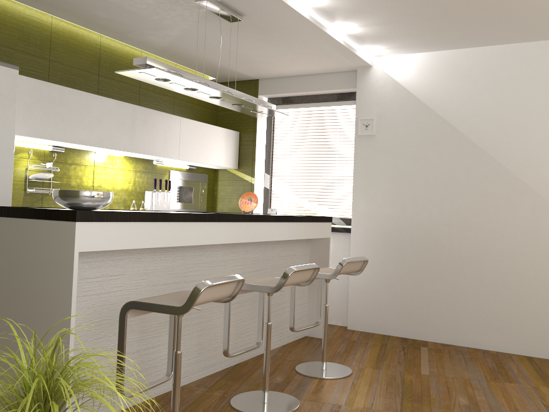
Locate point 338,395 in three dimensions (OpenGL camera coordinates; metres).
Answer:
(0.41, -1.22, -3.57)

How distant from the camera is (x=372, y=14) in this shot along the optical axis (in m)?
4.32

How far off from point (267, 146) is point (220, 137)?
24.4 inches

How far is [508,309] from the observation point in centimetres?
485

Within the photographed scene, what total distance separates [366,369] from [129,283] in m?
1.97

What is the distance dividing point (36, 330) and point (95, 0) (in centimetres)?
253

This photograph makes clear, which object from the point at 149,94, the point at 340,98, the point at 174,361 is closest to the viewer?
the point at 174,361

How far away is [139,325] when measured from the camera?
329cm

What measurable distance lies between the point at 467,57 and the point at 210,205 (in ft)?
10.7

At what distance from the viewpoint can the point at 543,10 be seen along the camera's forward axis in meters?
4.07

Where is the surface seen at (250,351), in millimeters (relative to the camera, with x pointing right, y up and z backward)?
(-186, -1147, -4380)

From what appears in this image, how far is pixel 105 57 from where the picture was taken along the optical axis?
16.7 ft

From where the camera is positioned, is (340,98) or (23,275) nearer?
(23,275)

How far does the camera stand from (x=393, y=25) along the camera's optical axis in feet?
15.0

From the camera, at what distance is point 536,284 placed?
15.6 ft

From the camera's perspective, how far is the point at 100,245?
108 inches

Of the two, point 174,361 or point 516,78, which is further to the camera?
point 516,78

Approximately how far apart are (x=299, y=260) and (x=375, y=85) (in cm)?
194

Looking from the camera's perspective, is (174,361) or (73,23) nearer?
(174,361)

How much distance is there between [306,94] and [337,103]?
1.21ft

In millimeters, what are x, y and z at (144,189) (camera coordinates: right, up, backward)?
(-1306, 163, -5577)

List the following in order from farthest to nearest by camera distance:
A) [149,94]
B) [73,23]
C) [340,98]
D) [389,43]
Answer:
[340,98] → [149,94] → [389,43] → [73,23]

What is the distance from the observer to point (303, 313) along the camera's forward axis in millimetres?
5170
